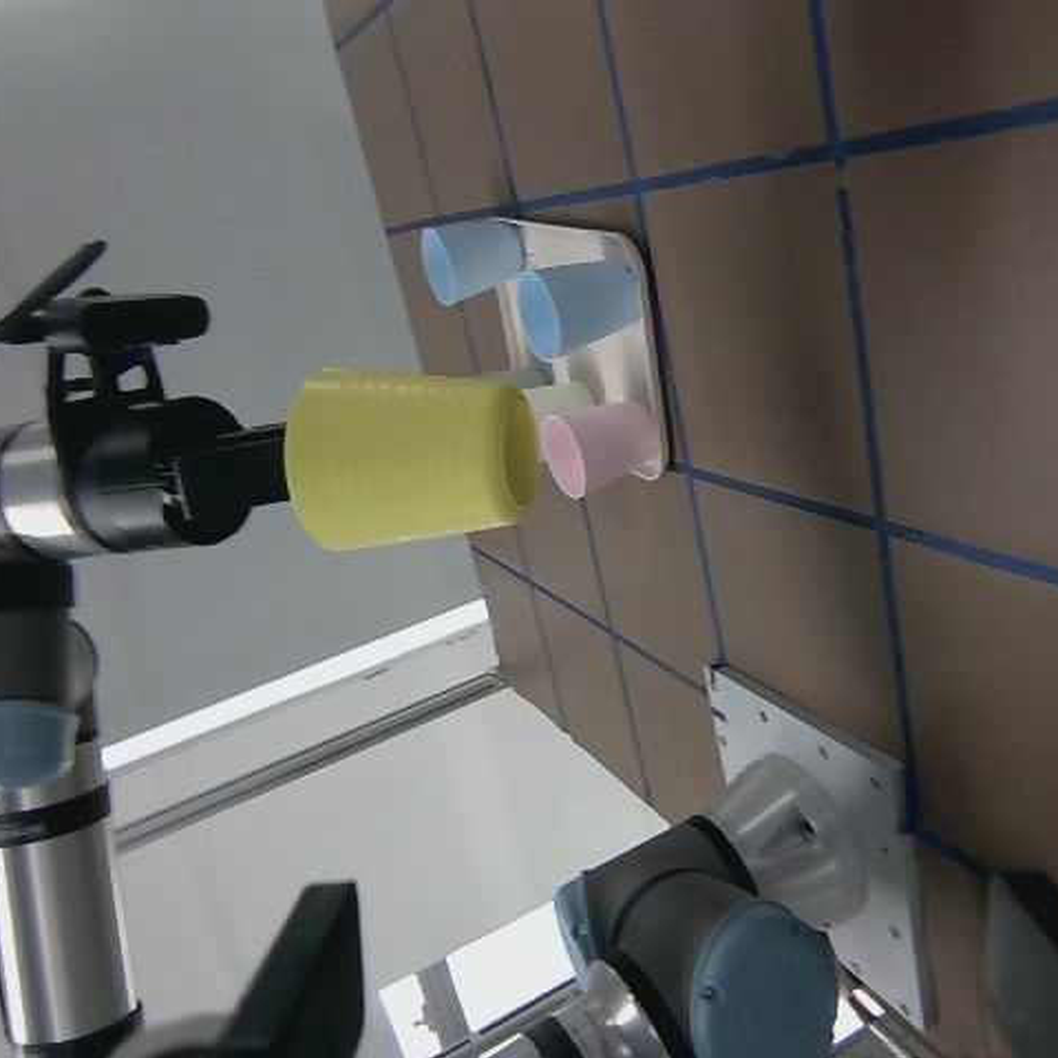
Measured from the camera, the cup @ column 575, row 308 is 32 inches away.
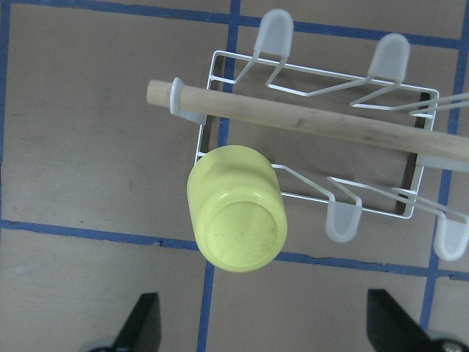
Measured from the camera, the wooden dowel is 7 inches away.
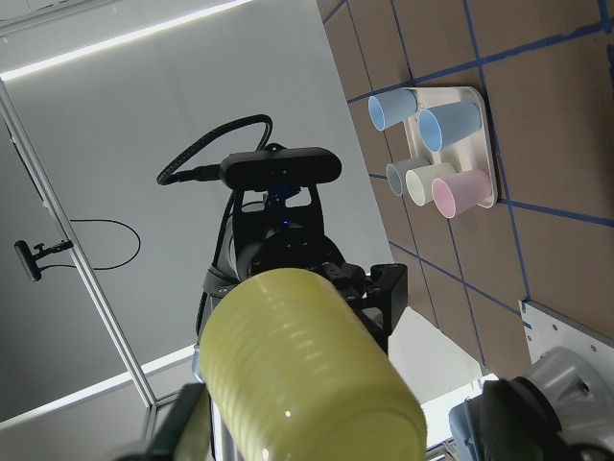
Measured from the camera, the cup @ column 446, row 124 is 29 inches away.
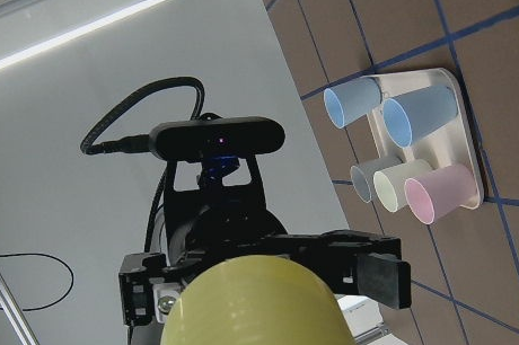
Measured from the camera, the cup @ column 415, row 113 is 29 inches away.
